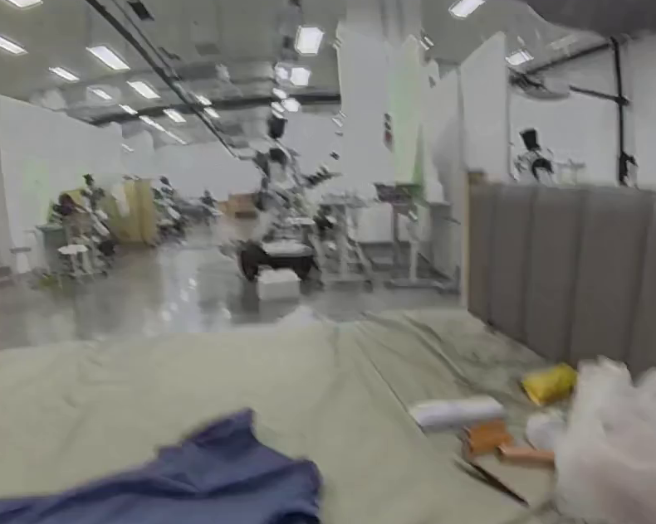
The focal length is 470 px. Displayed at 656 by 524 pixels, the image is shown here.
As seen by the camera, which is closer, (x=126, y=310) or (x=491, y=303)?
(x=491, y=303)

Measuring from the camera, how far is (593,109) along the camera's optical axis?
909.7 centimetres

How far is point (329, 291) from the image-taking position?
3.956m

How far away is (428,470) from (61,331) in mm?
3491

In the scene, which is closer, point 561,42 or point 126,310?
point 126,310

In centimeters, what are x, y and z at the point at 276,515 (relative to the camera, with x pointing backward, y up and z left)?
(-43.3, -25.9, 4.9)

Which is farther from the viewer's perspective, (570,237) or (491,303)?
(491,303)

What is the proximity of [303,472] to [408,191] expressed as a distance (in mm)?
3664

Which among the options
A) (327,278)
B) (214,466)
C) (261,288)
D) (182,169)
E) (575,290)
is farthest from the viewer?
(182,169)

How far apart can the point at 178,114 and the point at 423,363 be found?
7529 millimetres

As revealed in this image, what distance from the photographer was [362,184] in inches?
244.57

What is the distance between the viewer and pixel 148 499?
17.97 inches

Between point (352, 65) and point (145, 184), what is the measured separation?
358.1cm

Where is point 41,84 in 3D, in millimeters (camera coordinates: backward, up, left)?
(-6633, 3220, 4475)

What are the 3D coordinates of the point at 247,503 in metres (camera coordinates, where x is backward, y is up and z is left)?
(-0.461, -0.262, 0.086)

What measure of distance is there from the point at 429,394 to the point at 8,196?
7.169 metres

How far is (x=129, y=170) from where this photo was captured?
718.6 cm

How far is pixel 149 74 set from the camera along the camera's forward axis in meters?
7.192

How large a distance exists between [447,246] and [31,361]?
3.569 metres

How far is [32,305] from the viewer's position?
432.1 centimetres

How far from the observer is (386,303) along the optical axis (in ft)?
11.435

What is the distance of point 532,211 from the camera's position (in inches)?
36.01

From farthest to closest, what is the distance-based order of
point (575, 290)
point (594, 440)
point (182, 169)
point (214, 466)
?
point (182, 169) → point (575, 290) → point (214, 466) → point (594, 440)
